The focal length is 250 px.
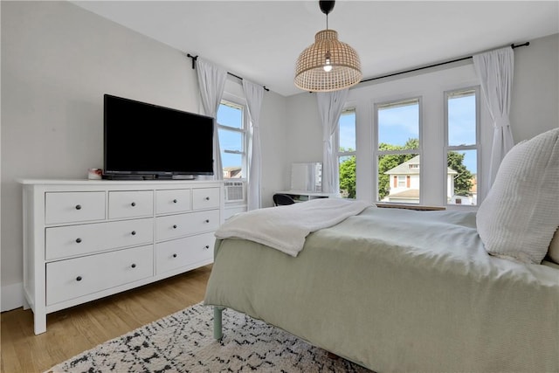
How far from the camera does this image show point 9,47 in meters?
1.91

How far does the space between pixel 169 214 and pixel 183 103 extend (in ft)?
4.88

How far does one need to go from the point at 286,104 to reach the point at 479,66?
113 inches

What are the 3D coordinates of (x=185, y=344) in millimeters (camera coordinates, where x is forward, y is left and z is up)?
(1473, 551, -927)

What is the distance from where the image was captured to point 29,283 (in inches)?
71.4

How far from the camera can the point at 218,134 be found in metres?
3.49

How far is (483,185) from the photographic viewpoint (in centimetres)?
319

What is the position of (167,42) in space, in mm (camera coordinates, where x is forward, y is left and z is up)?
(2846, 1272, 1633)

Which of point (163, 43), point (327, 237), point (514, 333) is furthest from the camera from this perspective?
point (163, 43)

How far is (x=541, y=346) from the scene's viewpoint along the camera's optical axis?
0.68 meters

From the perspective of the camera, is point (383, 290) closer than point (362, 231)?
Yes

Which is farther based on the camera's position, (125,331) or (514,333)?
(125,331)

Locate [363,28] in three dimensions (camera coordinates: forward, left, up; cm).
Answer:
(261, -88, 164)

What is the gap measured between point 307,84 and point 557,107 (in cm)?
283

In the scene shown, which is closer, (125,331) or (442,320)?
(442,320)

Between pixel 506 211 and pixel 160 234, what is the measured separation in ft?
7.66

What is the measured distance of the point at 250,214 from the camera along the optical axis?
4.64ft

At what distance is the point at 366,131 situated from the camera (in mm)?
4004

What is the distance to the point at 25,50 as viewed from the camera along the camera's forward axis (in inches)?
78.2

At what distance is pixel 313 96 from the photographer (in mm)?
4430

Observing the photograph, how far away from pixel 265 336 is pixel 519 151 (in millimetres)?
1585

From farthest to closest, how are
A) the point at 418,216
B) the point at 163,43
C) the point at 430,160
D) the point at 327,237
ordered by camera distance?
the point at 430,160, the point at 163,43, the point at 418,216, the point at 327,237

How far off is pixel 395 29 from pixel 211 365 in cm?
329
